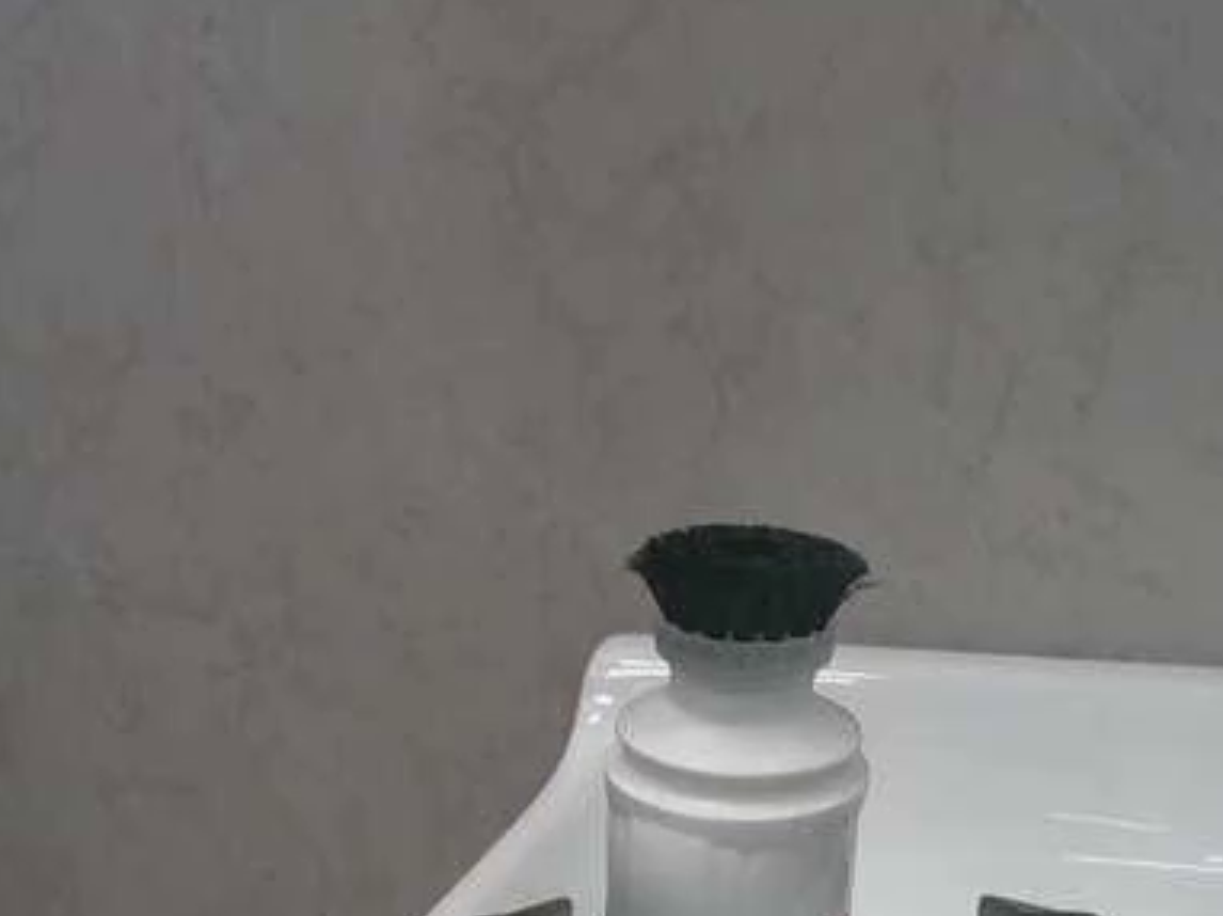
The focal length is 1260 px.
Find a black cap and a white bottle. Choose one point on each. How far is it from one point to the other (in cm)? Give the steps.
Black cap: pixel (721, 581), depth ≈ 17.1 cm
White bottle: pixel (734, 783), depth ≈ 17.1 cm
Gap across the image ≈ 2.7 cm
Depth gap = 17.1 - 17.1 = 0.0 cm
Straight-line distance = √(gap across the image² + depth gap²) = √(2.7² + 0.0²) = 2.7 cm
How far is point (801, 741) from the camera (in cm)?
17.5
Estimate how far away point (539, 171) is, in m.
0.381
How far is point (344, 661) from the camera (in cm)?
45.0
